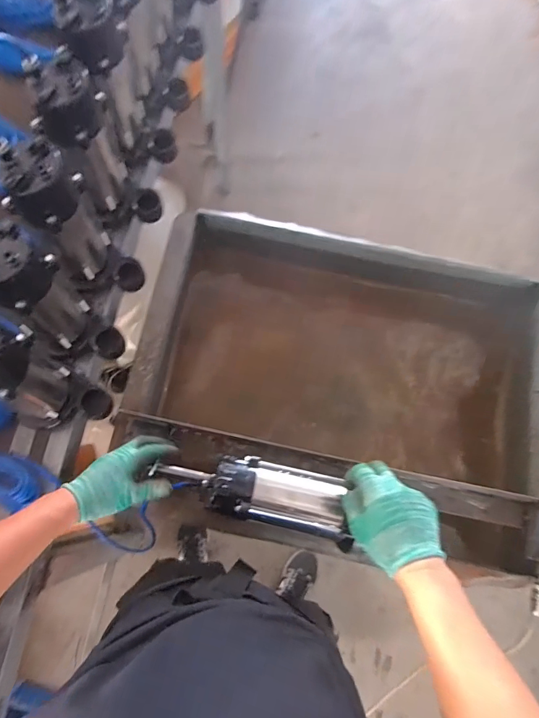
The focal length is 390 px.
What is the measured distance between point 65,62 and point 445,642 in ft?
2.763

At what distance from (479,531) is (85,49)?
3.412ft

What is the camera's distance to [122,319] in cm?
128.1

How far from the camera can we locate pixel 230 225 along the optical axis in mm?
818

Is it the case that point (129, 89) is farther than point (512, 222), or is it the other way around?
point (512, 222)

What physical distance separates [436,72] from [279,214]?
2.934ft

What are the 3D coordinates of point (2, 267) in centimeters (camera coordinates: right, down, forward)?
(-33.8, -11.1, 47.6)

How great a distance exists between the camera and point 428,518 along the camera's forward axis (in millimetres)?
461

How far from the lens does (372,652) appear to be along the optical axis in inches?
46.93

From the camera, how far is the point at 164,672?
247 mm

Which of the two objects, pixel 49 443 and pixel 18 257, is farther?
pixel 49 443

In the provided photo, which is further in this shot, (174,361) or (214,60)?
(214,60)

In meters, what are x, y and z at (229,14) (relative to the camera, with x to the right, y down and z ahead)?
(-0.178, -1.305, 1.732)

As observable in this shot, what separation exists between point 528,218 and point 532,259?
0.531 feet

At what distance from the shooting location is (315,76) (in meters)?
2.005

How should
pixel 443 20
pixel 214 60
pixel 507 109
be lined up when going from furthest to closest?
pixel 443 20, pixel 507 109, pixel 214 60

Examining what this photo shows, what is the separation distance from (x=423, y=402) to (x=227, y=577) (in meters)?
0.537

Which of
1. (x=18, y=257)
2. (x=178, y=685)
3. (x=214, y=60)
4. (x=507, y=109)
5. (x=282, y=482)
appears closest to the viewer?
(x=178, y=685)

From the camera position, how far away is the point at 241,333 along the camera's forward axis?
84.7 centimetres

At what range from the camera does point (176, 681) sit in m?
0.239

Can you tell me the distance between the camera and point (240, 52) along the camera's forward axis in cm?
203.5

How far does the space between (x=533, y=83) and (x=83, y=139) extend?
1881 mm

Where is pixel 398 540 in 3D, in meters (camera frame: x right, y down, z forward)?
(0.143, 0.209, 0.433)
